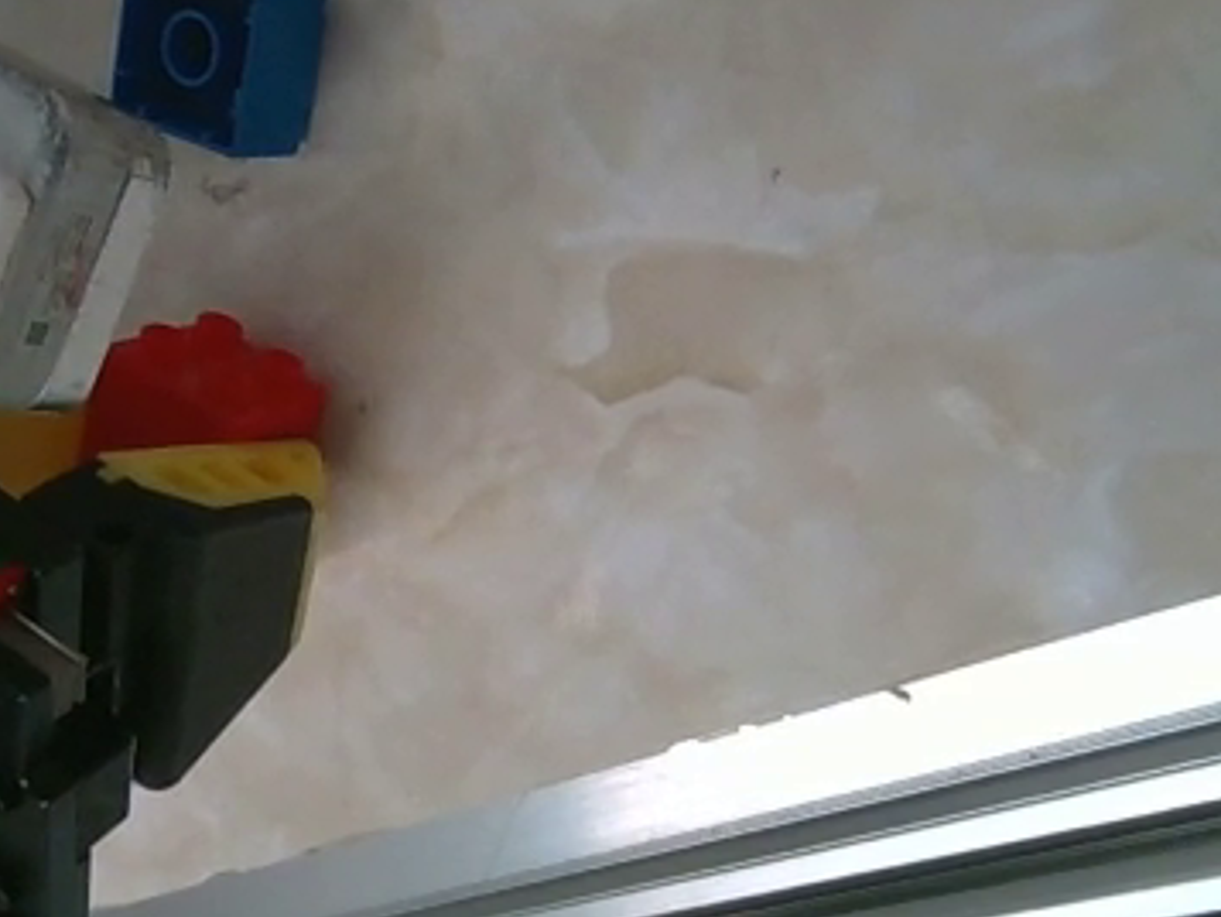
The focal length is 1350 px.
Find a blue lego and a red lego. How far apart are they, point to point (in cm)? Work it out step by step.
Blue lego: pixel (220, 39), depth ≈ 24.1 cm
Red lego: pixel (182, 384), depth ≈ 25.5 cm
Difference across the image ≈ 6.1 cm
Depth difference = 25.5 − 24.1 = 1.4 cm
Total distance = √(difference across the image² + depth difference²) = √(6.1² + 1.4²) = 6.3 cm
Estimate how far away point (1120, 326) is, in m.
0.20
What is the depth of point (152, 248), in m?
0.29
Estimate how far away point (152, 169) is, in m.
0.19
